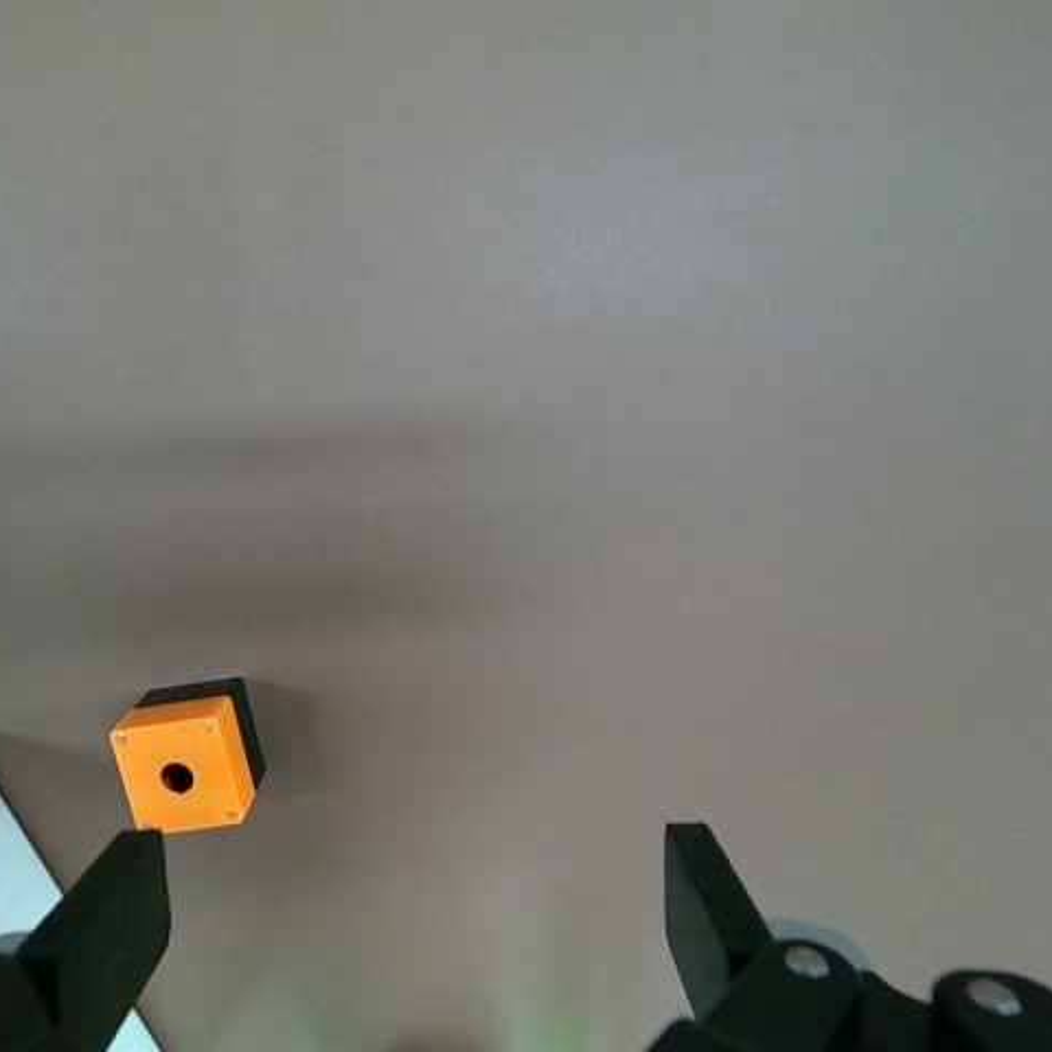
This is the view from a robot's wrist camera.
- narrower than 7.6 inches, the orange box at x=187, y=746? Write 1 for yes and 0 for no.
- 1
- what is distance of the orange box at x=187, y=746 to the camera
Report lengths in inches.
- About 21.2 inches from the camera.
